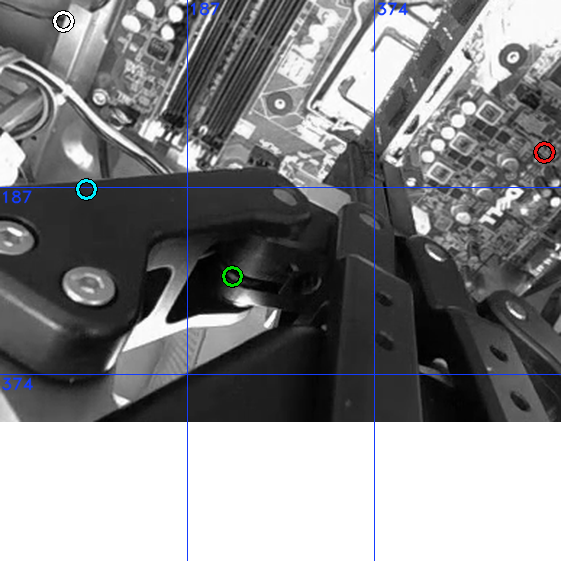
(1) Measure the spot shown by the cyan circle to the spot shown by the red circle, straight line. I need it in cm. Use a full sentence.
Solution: The segment joining the spot shown by the cyan circle and the spot shown by the red circle has a length of 23.6 cm.
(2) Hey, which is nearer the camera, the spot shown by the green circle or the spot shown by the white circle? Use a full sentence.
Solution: The spot shown by the green circle and the spot shown by the white circle differ in depth, and the closer of them is the spot shown by the green circle.
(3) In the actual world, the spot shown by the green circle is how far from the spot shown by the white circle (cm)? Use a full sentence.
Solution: Measured point to point, the spot shown by the green circle and the spot shown by the white circle are 21.4 cm apart.
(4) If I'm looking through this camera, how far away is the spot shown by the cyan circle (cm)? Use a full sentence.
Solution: From the viewpoint of this photo, the spot shown by the cyan circle is 9.1 cm away.
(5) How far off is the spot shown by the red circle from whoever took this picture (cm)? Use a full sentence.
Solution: The spot shown by the red circle lies at roughly 26.6 cm from the camera.
